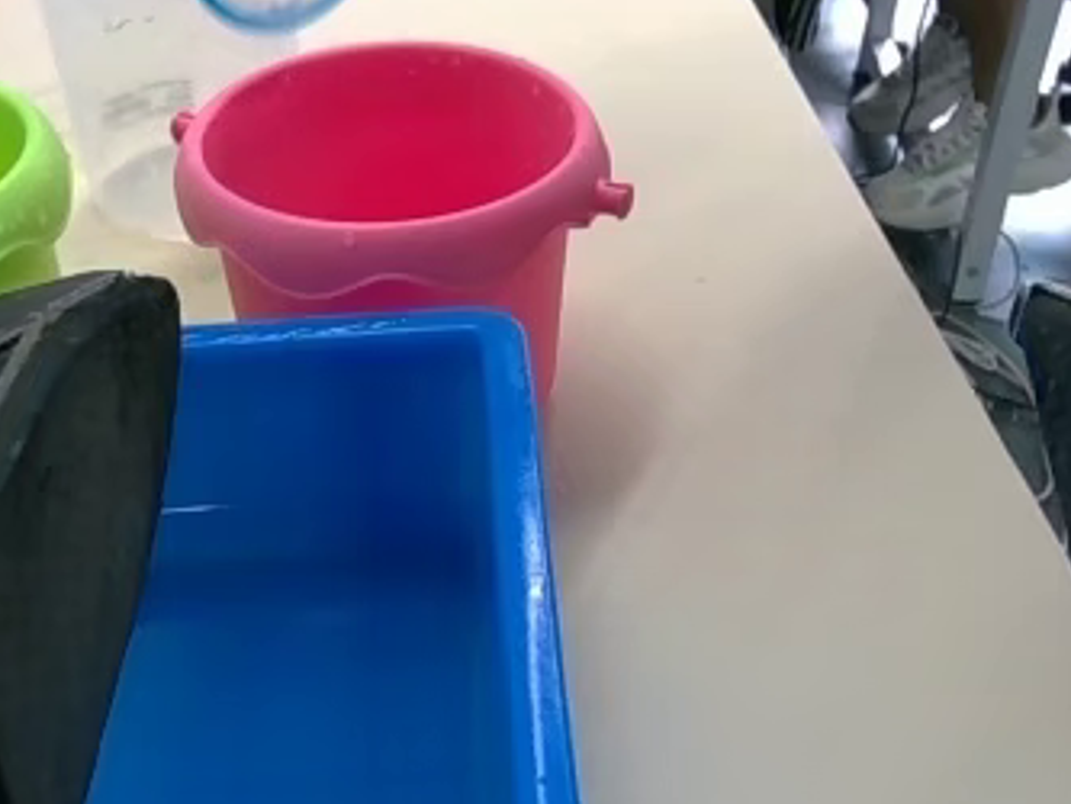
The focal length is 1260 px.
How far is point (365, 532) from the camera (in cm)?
30.5
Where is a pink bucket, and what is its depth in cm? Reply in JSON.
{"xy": [358, 178], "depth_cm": 37.3}
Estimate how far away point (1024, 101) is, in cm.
135.9
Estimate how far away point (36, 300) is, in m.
0.080
